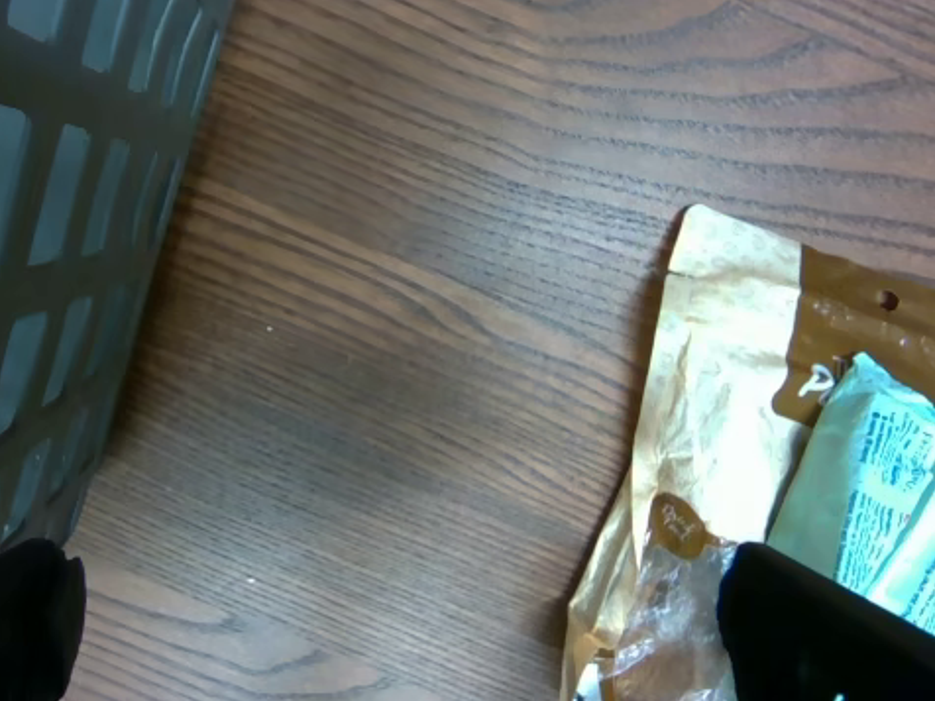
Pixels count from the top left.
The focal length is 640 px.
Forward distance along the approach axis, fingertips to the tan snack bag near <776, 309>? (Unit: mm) about 129 mm
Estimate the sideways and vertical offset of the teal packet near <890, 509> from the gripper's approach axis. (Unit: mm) right 157 mm, down 56 mm
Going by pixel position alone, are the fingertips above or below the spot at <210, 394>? below
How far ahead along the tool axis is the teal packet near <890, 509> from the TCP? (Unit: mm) about 82 mm
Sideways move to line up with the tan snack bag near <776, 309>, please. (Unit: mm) right 135 mm
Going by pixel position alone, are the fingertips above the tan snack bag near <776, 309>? no
